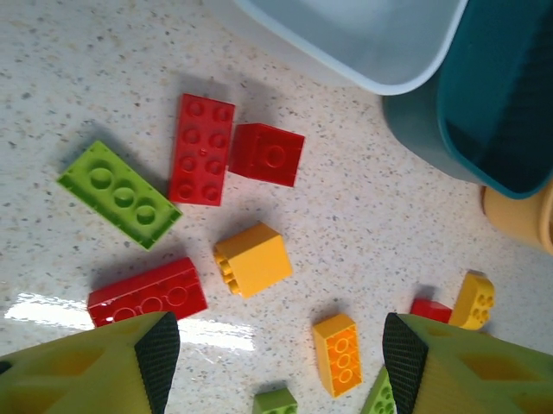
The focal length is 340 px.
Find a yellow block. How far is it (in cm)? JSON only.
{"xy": [256, 259], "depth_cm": 21.6}
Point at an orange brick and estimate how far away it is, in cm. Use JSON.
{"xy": [338, 354], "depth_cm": 27.9}
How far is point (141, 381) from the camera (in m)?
0.070
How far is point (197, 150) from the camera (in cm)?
19.8
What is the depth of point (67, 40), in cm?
17.7
